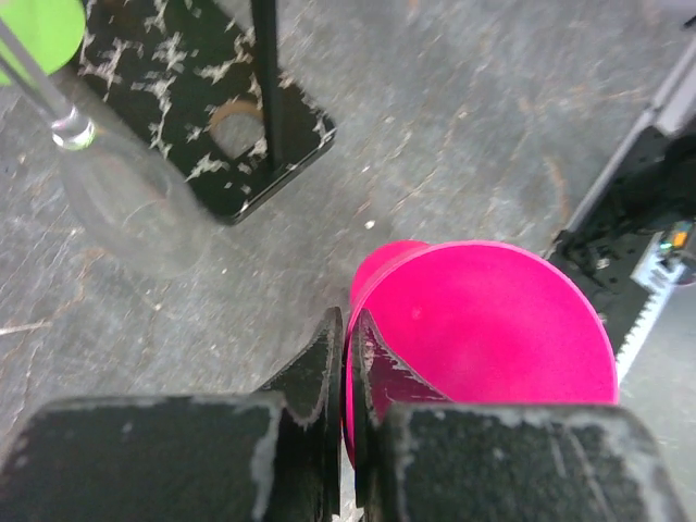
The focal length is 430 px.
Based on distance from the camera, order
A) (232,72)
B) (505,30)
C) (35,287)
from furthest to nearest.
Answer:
(505,30), (232,72), (35,287)

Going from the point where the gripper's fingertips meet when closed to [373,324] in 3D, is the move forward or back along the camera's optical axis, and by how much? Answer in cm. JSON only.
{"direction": "back", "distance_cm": 2.5}

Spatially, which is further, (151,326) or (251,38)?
(251,38)

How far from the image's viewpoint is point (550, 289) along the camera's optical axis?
150 mm

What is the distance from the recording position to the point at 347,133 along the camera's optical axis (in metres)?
0.410

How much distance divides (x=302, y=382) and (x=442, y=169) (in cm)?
36.8

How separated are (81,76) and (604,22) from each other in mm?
563

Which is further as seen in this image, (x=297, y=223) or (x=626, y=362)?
(x=626, y=362)

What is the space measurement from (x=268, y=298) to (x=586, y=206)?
1.109 ft

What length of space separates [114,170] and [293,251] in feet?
0.554

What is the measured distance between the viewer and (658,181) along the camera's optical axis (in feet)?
1.247

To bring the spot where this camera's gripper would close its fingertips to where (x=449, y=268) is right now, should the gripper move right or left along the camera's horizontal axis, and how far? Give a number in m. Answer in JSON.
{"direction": "right", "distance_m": 0.039}

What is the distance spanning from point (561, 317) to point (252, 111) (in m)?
0.319

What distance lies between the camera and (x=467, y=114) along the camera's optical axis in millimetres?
438

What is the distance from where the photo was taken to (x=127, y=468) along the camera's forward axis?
3.1 centimetres

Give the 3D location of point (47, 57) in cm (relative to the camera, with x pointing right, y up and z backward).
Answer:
(-17.3, 11.4, -23.6)

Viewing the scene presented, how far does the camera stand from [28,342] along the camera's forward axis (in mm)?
325

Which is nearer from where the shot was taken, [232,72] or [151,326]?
[151,326]

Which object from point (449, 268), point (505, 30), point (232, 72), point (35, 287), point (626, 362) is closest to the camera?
point (449, 268)

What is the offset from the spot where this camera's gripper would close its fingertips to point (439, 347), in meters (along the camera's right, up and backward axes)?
(0.038, -0.017, -0.027)

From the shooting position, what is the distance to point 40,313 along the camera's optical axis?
331mm

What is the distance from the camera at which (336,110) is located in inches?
16.24

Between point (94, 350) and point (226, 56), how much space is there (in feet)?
0.910

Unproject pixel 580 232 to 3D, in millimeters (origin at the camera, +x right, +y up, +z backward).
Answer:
(227, 28, -424)

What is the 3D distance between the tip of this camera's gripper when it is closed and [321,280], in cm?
22.8

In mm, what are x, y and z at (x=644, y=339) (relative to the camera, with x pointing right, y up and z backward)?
(288, -79, -418)

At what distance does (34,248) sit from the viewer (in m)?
0.340
